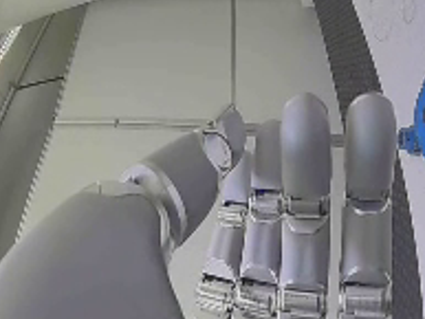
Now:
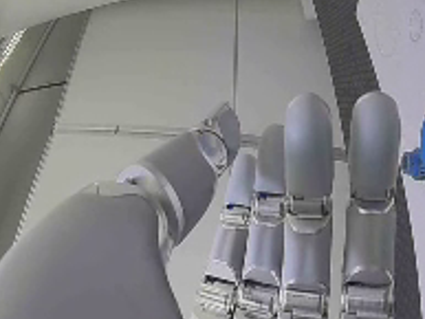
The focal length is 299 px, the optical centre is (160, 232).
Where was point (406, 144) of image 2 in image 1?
[401, 122]
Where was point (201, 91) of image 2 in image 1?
[199, 81]
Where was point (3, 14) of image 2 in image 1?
[0, 10]
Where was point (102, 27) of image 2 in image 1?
[99, 19]
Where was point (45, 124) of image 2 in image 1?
[44, 119]
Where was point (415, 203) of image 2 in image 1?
[410, 176]
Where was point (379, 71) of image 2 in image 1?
[375, 54]
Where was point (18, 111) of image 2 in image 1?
[17, 107]
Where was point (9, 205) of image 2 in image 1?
[11, 201]
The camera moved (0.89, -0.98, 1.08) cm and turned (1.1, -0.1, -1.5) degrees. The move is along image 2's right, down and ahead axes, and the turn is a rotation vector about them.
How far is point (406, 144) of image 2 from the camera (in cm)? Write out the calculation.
Match in image 1: (401, 122)
Lens distortion: too large to triangulate
Depth by eye ≈ 22.3 cm
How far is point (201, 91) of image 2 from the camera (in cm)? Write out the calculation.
Match in image 1: (199, 81)
Lens distortion: too large to triangulate
Depth by eye ≈ 109.6 cm
